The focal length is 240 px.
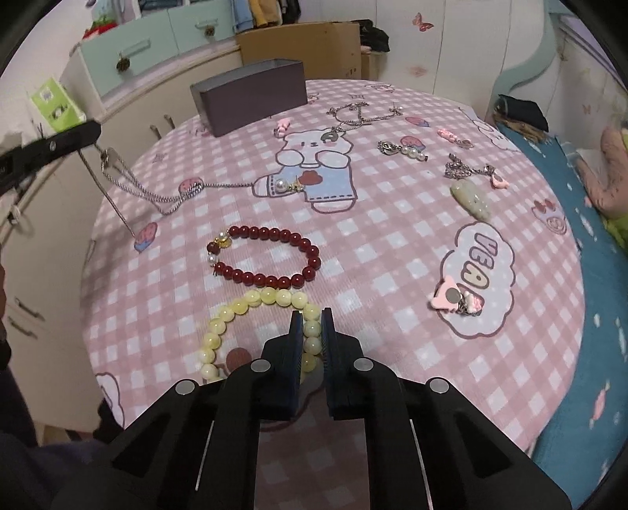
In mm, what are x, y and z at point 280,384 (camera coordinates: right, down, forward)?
(-10, 40, 72)

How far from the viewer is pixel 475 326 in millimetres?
114

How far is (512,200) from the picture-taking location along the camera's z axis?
16.6 centimetres

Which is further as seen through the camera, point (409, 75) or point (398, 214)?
point (409, 75)

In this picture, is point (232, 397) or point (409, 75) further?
point (409, 75)

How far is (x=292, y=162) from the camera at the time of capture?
210 millimetres

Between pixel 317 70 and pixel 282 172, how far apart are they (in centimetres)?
84.6

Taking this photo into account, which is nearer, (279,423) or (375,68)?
(279,423)

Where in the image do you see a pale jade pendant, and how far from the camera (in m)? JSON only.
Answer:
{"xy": [471, 198], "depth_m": 0.167}

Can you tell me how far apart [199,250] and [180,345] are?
70mm

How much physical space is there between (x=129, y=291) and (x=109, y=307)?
0.083ft

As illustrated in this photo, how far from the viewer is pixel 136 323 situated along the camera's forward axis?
0.14 m

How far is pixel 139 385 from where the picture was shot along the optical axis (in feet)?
0.36

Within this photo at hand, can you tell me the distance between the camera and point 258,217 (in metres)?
0.17

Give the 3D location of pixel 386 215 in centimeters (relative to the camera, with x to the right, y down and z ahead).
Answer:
(5.4, -3.2, 16.5)

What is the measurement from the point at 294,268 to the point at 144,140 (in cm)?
78.5

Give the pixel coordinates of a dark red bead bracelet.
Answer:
(275,234)

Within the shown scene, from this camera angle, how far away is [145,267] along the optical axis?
16.1 cm

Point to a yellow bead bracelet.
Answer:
(236,310)

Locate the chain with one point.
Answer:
[152,197]

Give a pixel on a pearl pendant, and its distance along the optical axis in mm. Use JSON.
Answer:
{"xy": [281, 185], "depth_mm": 181}

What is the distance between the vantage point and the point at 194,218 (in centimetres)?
18.3
